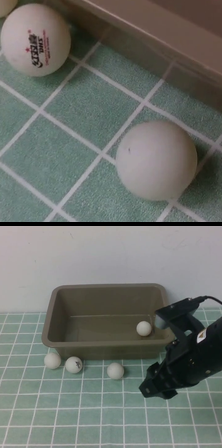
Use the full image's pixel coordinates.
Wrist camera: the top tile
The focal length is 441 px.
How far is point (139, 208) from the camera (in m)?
0.234
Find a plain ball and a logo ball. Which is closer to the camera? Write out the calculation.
Plain ball: at (156, 159), depth: about 20.4 cm
Logo ball: at (34, 39), depth: about 23.9 cm
Depths: 20.4 < 23.9
Answer: plain ball
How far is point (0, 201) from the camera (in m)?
0.245
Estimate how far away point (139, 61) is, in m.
0.255
